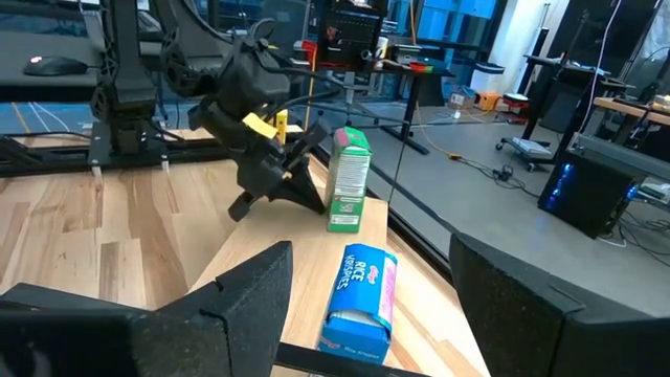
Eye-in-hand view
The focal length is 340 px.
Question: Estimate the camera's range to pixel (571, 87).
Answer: Close to 382.8 cm.

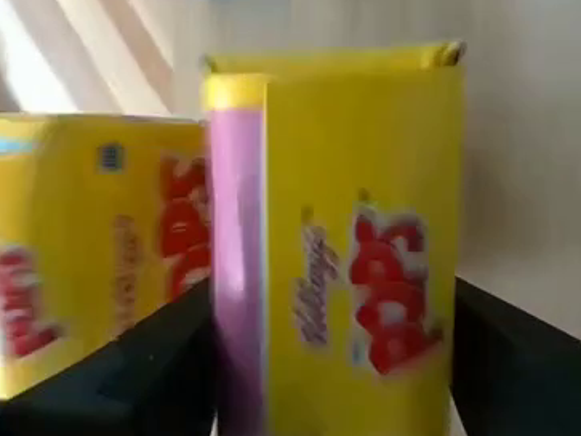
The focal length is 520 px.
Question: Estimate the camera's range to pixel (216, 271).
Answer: Close to 8.3 cm.

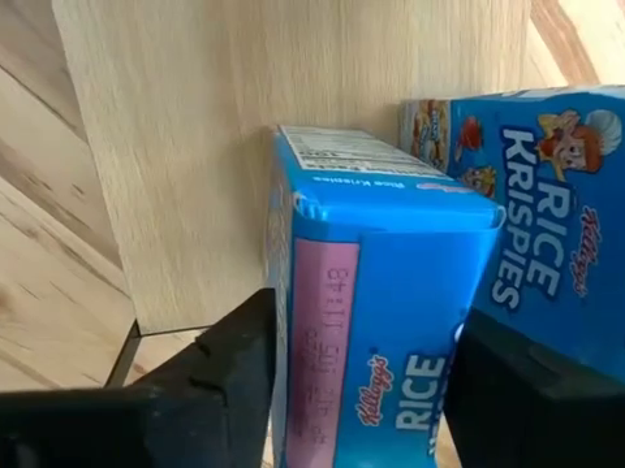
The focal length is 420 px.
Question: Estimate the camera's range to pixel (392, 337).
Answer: Close to 7.9 cm.

